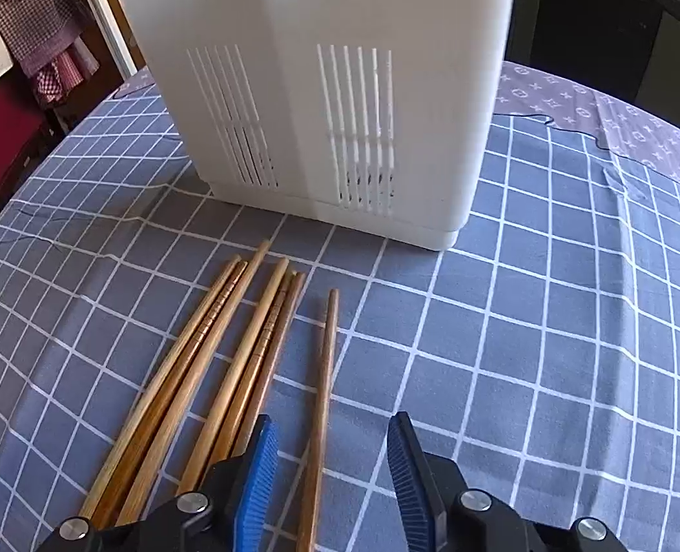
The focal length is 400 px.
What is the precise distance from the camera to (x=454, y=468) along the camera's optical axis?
0.282 ft

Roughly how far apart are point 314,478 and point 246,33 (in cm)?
15.4

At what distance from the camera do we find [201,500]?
7.1 centimetres

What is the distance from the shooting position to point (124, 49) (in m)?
0.897

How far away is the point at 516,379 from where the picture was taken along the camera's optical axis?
142mm

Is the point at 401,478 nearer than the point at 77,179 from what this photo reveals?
Yes

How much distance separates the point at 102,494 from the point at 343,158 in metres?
0.167

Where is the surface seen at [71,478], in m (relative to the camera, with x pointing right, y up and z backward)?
(-0.120, -0.086, -0.129)

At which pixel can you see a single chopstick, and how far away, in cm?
(325, 357), 15.1 cm

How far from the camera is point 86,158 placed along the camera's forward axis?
0.268 meters

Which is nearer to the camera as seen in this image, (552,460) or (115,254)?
(552,460)

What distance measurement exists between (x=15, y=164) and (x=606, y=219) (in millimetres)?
1455

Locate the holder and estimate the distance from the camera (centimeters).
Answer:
[330, 66], 11.5 centimeters

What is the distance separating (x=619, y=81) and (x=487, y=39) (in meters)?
1.022

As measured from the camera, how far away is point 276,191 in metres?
0.184

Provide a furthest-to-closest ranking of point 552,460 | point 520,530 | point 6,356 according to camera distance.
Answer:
1. point 6,356
2. point 552,460
3. point 520,530

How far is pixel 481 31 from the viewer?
88 mm

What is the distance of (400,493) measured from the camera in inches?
3.66

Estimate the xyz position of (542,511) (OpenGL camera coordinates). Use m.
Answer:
(0.075, -0.082, -0.112)
